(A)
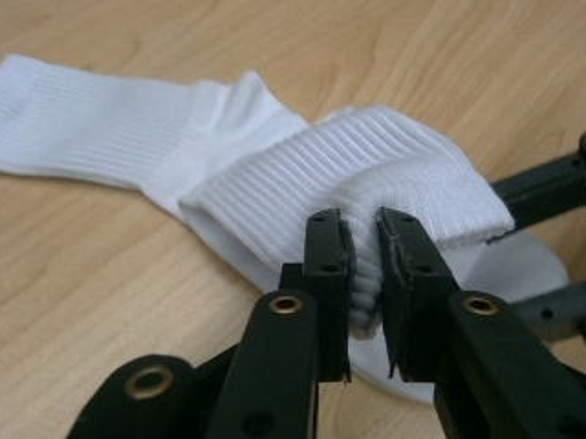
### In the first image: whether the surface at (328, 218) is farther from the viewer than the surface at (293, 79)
no

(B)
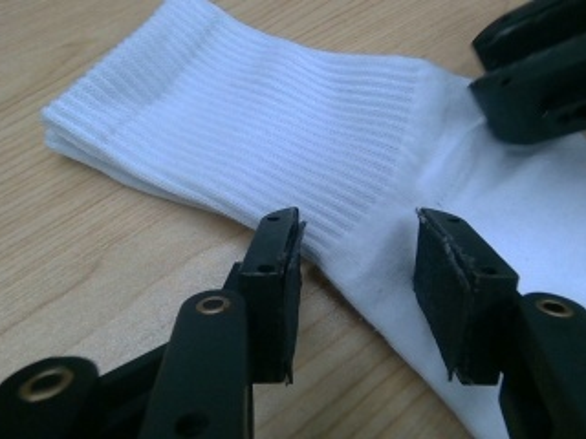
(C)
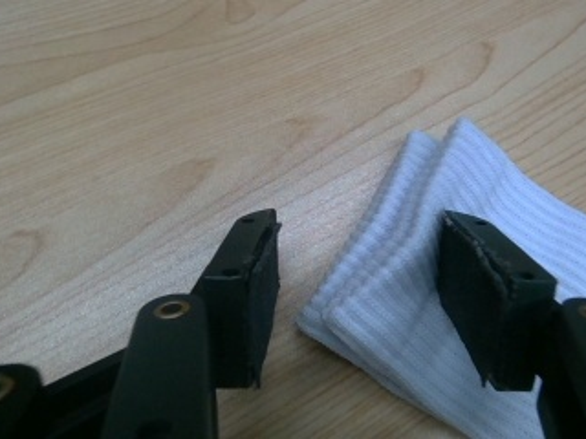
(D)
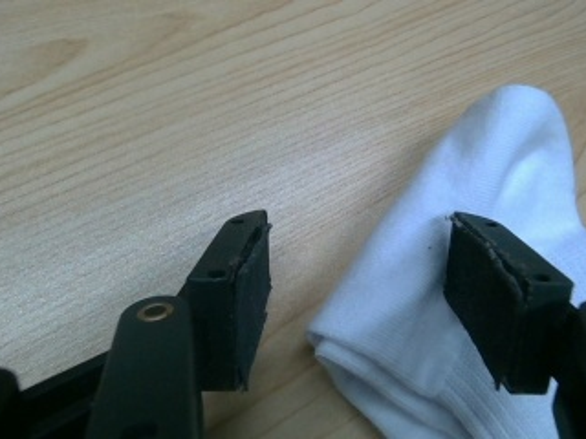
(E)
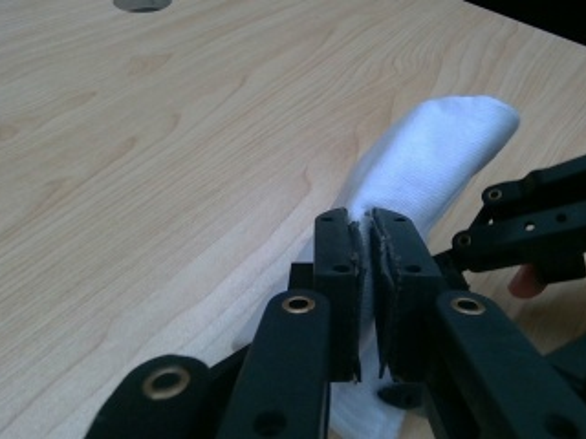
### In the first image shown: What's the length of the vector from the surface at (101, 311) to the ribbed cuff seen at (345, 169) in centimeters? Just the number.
10.9

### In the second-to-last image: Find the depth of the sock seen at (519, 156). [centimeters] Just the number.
9.9

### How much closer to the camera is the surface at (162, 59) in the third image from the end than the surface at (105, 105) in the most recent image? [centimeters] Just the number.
12.9

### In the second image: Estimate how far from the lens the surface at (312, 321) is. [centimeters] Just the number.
10.6

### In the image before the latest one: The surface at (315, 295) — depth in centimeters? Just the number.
11.0

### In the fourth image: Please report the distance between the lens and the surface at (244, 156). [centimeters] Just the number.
12.5

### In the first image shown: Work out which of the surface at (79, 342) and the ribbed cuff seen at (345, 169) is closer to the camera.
ribbed cuff seen at (345, 169)

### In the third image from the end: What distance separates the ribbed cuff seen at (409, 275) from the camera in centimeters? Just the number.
8.6

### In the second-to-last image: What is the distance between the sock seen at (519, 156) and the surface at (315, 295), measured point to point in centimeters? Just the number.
6.5

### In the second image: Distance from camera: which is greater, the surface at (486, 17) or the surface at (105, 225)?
surface at (486, 17)

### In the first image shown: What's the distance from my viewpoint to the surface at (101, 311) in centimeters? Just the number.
15.7

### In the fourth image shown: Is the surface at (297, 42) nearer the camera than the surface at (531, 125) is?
no

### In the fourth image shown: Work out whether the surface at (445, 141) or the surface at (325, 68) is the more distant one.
surface at (325, 68)

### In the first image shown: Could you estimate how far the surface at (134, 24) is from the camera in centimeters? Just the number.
25.6

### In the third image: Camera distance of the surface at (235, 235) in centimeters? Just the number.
8.6

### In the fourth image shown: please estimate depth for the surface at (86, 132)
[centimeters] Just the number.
11.9

